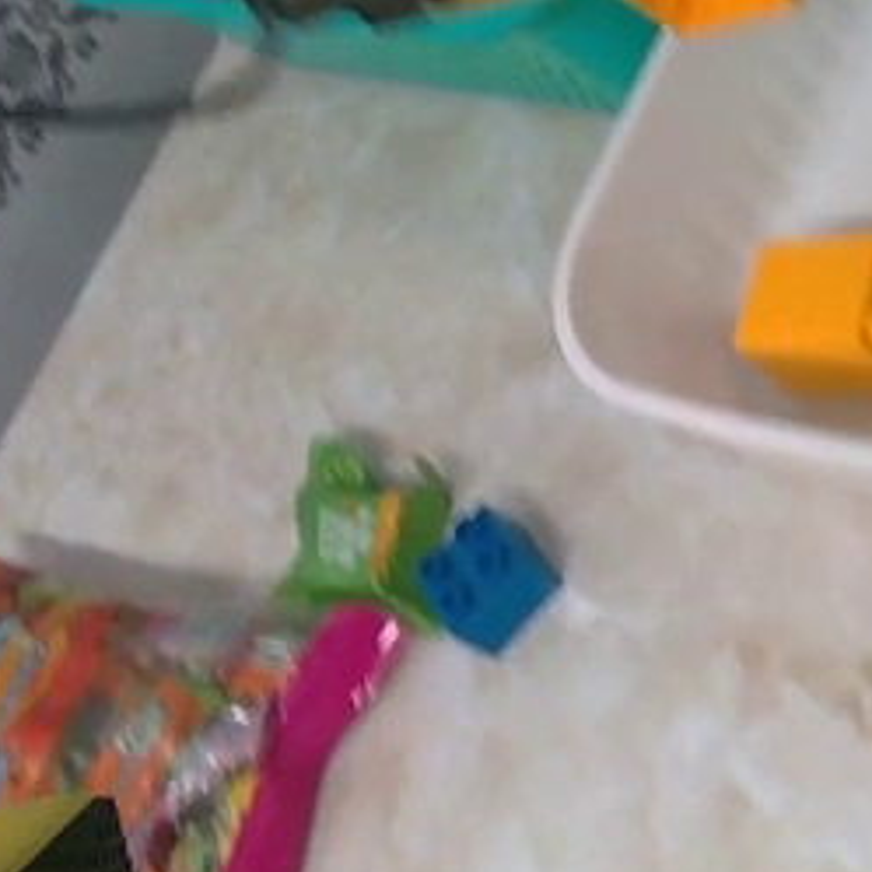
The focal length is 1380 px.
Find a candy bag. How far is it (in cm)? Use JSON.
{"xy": [99, 758], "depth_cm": 43.9}
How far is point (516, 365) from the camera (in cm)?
46.8
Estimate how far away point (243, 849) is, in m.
0.402
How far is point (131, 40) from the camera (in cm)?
75.9
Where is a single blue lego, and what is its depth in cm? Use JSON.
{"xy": [492, 572], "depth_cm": 39.7}
